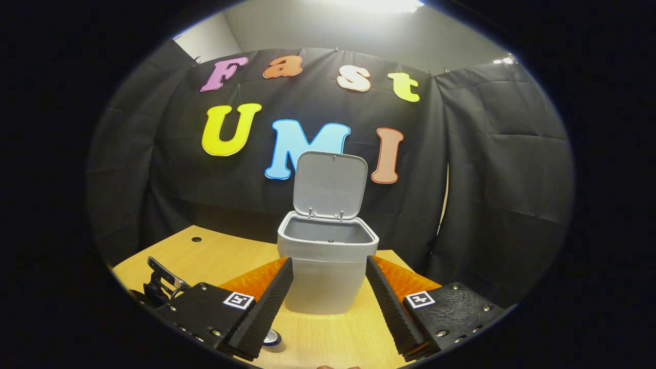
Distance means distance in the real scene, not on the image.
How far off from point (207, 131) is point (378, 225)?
40.73 inches

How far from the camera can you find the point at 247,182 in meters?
0.67

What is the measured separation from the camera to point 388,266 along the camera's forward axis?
118mm

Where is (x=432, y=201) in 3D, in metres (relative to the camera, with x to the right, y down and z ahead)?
(0.552, 0.072, 0.750)

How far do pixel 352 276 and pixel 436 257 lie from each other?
2.287 ft

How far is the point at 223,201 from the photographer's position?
2.186ft

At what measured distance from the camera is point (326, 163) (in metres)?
0.42

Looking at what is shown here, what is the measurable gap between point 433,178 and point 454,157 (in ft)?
0.59

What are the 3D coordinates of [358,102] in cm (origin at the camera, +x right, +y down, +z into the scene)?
(14.1, -48.5, 68.1)

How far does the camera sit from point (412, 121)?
72.2 cm

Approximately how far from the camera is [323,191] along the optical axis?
1.465 ft

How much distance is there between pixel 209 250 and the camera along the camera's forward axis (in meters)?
0.51

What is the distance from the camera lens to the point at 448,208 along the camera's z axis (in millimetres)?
663

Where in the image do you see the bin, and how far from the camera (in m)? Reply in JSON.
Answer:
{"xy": [325, 271], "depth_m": 0.278}

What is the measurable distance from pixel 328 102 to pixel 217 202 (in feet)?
2.52

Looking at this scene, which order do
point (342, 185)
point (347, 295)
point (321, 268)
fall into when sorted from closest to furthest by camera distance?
point (321, 268), point (347, 295), point (342, 185)

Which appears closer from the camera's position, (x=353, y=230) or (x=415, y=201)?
(x=353, y=230)

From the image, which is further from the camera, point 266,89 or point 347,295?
point 266,89
